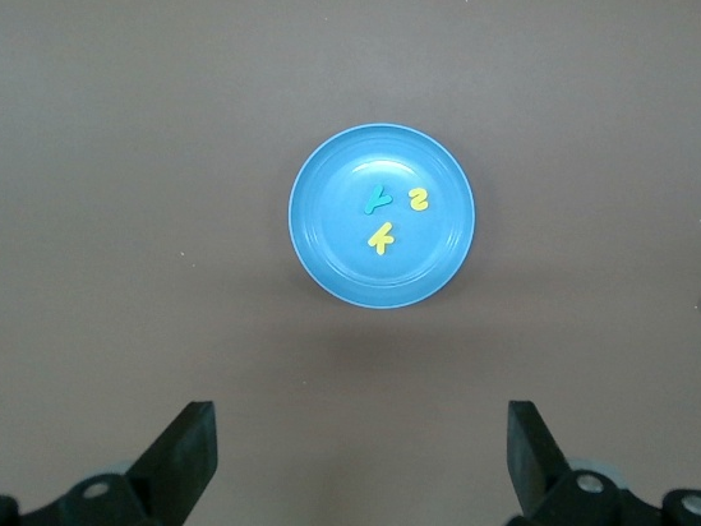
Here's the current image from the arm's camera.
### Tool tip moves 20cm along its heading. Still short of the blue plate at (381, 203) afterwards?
yep

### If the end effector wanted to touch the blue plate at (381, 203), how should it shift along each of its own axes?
left 0.5cm, up 5.3cm, forward 38.0cm

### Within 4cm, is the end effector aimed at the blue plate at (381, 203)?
nope

